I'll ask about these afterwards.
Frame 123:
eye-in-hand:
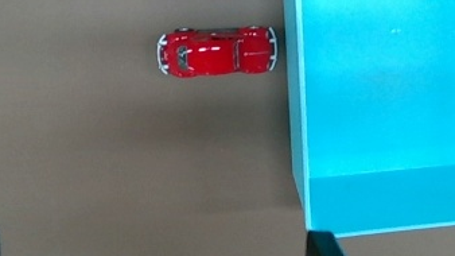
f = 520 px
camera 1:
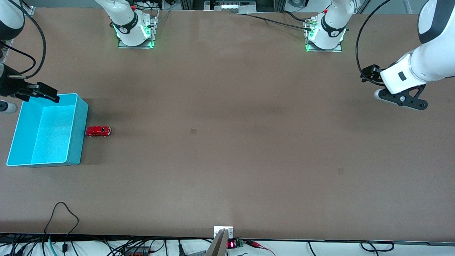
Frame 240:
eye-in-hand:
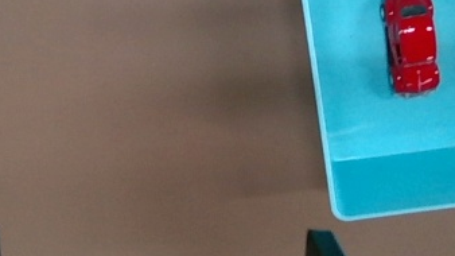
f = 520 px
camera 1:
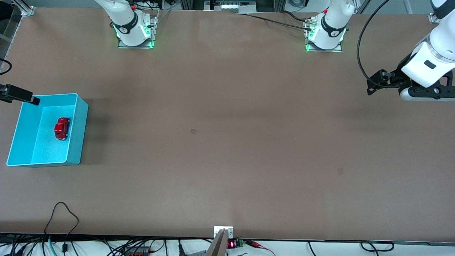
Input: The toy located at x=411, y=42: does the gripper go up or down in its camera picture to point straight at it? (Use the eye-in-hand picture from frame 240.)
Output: up
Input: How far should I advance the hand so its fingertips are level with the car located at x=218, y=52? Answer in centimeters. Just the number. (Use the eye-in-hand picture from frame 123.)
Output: 32.8
